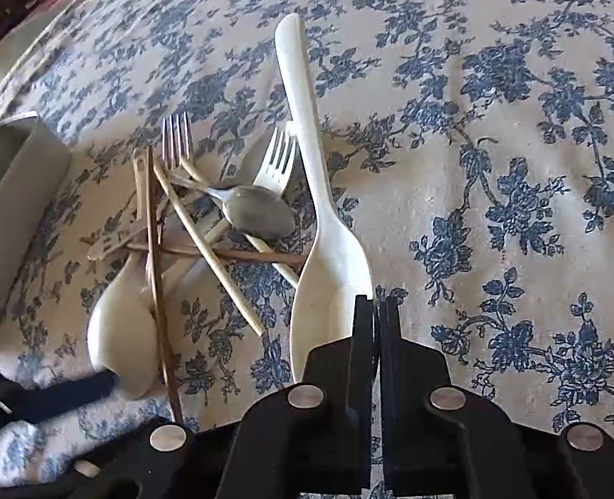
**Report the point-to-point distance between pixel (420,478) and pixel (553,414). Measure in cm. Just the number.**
12.0

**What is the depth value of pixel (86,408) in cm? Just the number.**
22.9

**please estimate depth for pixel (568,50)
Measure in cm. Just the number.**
24.1

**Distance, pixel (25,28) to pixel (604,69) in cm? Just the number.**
114.0

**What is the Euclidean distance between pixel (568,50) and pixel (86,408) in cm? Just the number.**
39.2

